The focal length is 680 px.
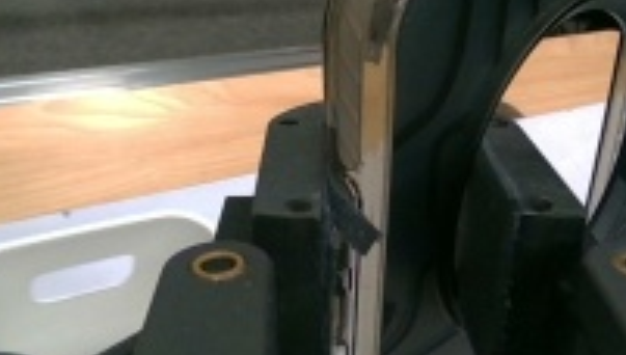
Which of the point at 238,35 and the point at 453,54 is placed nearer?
the point at 453,54

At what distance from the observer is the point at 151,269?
11.05 inches

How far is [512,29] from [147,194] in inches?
13.72

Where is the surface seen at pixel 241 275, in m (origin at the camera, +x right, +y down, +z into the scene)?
(-0.008, 0.010, 0.072)

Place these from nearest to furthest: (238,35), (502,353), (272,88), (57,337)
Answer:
(502,353) < (57,337) < (272,88) < (238,35)

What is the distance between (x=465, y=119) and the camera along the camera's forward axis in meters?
0.083

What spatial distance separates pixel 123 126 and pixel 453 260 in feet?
1.237

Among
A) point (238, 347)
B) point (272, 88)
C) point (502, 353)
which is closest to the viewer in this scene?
point (238, 347)

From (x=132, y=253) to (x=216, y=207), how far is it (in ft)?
0.401

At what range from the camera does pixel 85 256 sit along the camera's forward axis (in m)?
0.256

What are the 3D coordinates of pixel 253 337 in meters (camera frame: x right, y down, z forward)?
(-0.005, 0.015, 0.063)

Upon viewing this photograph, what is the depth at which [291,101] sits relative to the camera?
49.7 centimetres

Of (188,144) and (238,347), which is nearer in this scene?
(238,347)

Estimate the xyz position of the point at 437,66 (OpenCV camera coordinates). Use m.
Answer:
(0.014, -0.013, 0.077)

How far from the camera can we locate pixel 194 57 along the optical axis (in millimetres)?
1465

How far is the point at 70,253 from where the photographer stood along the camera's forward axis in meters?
0.252

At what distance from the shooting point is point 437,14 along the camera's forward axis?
0.074 metres

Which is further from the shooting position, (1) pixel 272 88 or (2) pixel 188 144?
(1) pixel 272 88

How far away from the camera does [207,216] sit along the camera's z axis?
383 millimetres

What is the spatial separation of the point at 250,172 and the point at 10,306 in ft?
0.665

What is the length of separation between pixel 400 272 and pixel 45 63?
1384 millimetres

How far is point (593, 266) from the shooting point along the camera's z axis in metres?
0.073
